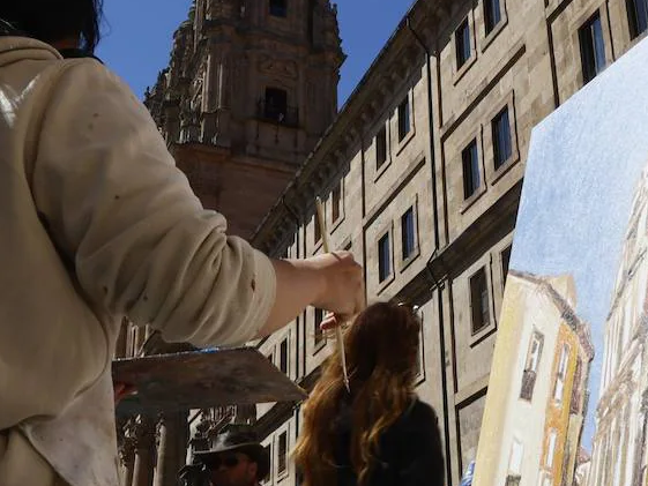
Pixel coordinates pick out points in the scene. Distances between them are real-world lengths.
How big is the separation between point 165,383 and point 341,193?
24.9 m

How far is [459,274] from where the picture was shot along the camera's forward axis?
766 inches

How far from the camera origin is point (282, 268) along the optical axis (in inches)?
61.4

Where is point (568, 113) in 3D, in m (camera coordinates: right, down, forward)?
(0.86, -0.46, 3.45)

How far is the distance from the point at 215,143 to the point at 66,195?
41126 mm

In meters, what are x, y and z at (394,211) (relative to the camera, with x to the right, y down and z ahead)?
(1.69, -0.73, 23.70)

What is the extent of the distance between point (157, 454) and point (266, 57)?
1827cm

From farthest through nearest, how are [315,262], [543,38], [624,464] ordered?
[543,38] → [624,464] → [315,262]

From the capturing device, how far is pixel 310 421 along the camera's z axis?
2976 millimetres

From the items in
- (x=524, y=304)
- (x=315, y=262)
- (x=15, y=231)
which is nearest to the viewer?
(x=15, y=231)

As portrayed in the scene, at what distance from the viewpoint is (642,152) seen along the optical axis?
2.89m

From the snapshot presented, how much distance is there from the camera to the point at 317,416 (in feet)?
9.69

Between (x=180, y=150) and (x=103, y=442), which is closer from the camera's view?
(x=103, y=442)

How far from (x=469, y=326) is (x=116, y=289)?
1766 cm

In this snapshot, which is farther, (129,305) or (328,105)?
(328,105)

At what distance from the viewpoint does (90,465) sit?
1.25 metres

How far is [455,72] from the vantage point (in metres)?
21.2

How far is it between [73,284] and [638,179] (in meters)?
2.00

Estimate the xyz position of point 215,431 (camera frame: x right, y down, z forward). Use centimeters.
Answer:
(-49, 88, 471)

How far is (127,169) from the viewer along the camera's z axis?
129 cm

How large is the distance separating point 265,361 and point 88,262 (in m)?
1.66

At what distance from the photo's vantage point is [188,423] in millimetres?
40966

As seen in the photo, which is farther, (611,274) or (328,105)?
(328,105)
